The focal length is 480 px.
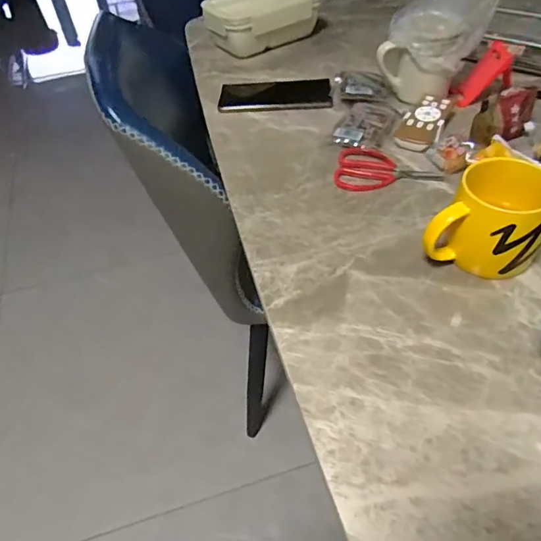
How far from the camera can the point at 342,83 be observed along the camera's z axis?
2.265ft

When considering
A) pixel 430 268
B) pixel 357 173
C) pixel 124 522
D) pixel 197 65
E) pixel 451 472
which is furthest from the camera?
pixel 124 522

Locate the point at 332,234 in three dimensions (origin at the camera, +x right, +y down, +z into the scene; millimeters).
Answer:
(65, -38, 506)

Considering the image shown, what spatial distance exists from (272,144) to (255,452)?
2.421ft

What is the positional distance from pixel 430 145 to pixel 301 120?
0.603 feet

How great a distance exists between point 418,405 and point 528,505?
0.307ft

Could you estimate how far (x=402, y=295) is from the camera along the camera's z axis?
0.444 m

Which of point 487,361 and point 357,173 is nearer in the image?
point 487,361

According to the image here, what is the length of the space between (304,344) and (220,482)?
2.600ft

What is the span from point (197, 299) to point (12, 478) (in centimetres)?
58.0

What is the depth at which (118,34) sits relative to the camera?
74.9 cm

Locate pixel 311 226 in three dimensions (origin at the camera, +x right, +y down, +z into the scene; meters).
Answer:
(0.044, -0.048, 0.517)

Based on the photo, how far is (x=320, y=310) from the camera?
437 mm

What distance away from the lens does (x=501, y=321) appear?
0.417 metres

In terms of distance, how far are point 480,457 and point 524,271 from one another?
19.3 cm

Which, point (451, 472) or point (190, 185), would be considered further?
point (190, 185)

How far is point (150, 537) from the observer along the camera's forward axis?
40.55 inches

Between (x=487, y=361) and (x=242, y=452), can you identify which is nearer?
(x=487, y=361)

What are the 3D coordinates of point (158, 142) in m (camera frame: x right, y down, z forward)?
(-0.131, -0.150, 0.568)

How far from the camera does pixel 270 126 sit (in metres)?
0.672

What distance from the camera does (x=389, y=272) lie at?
0.463 meters

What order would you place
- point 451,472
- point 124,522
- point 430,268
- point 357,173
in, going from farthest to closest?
point 124,522 > point 357,173 > point 430,268 > point 451,472

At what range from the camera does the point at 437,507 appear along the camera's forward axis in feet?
1.043
